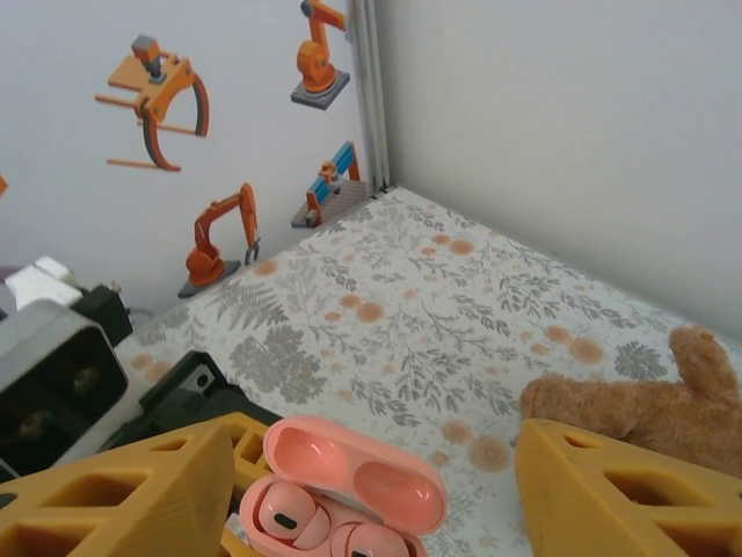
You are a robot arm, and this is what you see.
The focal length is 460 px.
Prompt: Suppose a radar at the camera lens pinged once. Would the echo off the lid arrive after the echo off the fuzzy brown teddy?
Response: No

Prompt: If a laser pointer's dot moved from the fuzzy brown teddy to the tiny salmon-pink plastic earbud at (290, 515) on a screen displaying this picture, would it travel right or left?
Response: Left

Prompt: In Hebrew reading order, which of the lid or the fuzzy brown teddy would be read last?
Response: The lid

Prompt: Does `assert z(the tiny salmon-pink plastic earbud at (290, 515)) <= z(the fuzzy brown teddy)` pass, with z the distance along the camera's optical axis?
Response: Yes

